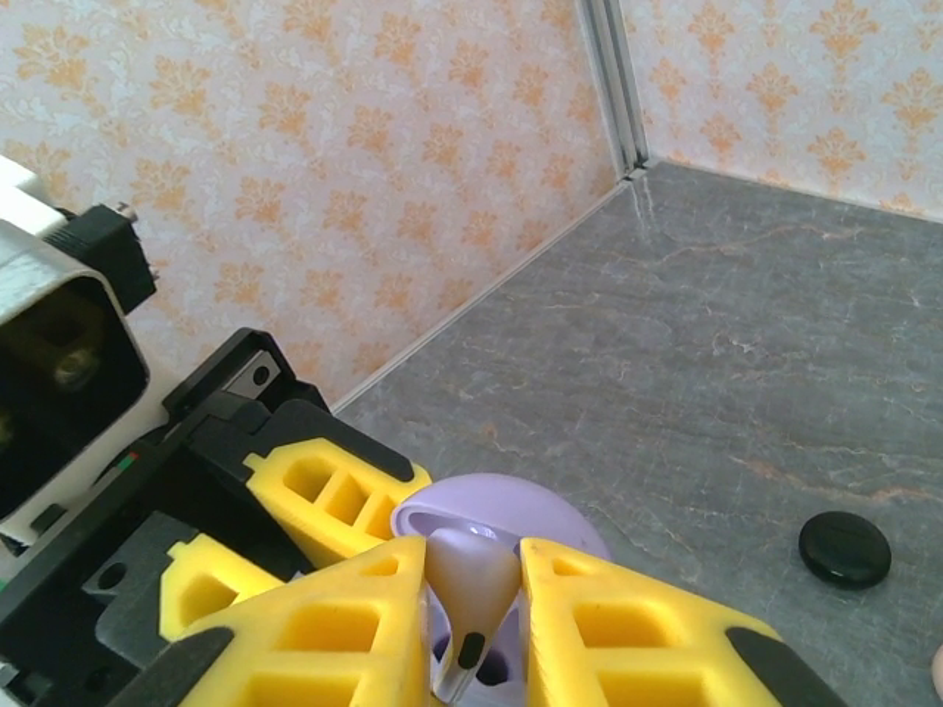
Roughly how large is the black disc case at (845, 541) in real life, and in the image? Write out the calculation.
Actual size: about 4.7 cm
Edge pixels: (845, 511), (845, 588)
Apparent size = 588 - 511 = 77 px
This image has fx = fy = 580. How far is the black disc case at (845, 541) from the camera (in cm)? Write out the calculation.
Depth = focal length * actual size / apparent size = 580 * 4.7 / 77 = 35.4 cm
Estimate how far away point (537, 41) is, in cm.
70.3
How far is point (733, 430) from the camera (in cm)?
46.0
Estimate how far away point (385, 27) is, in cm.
60.3
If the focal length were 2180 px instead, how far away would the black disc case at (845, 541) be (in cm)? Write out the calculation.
Depth = focal length * actual size / apparent size = 2180 * 4.7 / 77 = 133.1 cm
